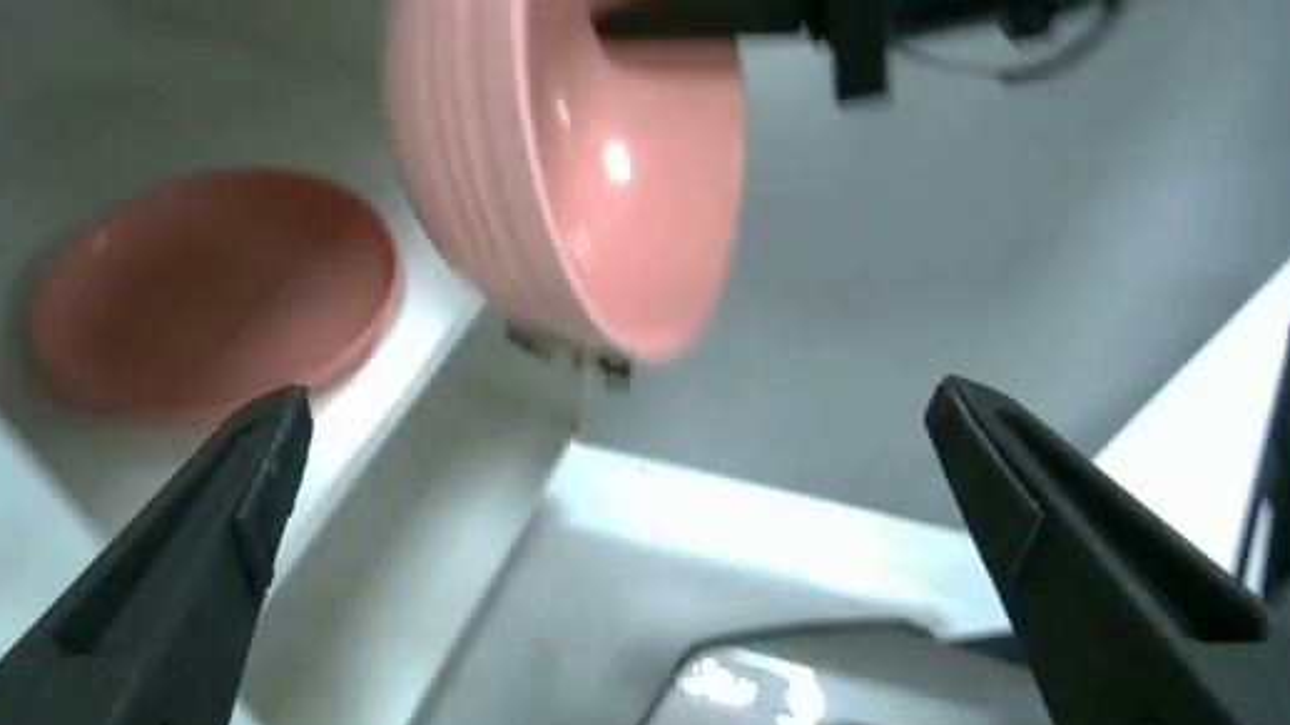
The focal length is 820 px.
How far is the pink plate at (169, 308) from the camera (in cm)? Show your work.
Actual size: about 17.0 cm
Opposite edges: (34, 349), (391, 241)
Size in the image = sqrt((391 - 34)^2 + (349 - 241)^2) = 373 px
Depth = focal length * actual size / size in the image = 820 * 17.0 / 373 = 37.4 cm
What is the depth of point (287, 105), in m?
0.516
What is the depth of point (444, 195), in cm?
22.3
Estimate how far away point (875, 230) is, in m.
0.512
